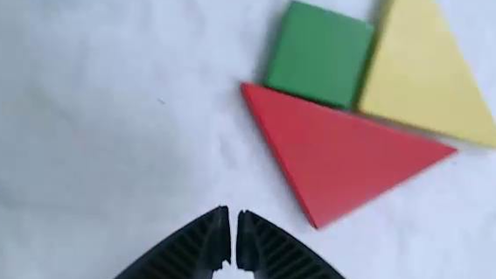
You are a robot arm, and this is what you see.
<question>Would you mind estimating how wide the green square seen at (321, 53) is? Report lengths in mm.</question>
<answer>Around 39 mm across.</answer>
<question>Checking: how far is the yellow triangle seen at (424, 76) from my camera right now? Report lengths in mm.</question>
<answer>Its depth is about 163 mm.</answer>
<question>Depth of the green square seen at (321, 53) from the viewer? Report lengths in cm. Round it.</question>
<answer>That's 16 cm.</answer>
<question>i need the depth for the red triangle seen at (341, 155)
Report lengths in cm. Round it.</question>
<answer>Roughly 16 cm from the viewpoint.</answer>
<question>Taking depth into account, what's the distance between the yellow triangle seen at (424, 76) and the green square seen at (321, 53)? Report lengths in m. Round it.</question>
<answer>Close to 0.04 m.</answer>
